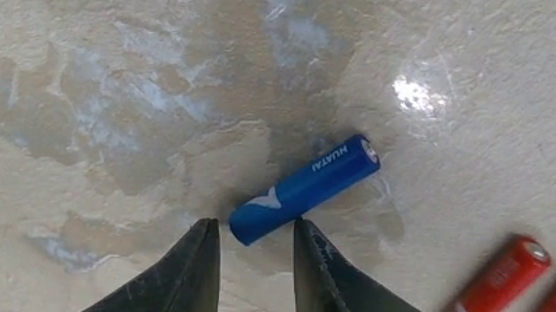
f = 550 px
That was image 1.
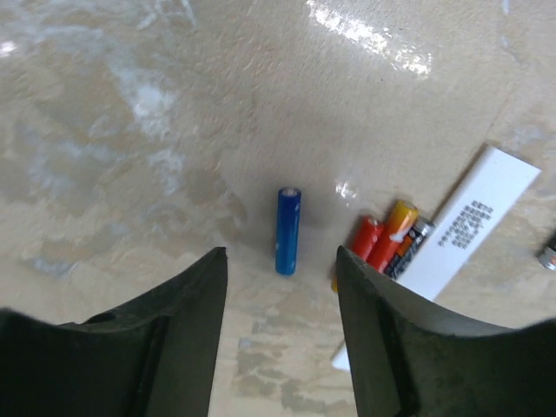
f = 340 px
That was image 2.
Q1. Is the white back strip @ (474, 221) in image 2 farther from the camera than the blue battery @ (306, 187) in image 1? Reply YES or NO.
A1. YES

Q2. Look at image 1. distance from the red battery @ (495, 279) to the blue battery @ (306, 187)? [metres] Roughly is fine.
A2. ~0.06m

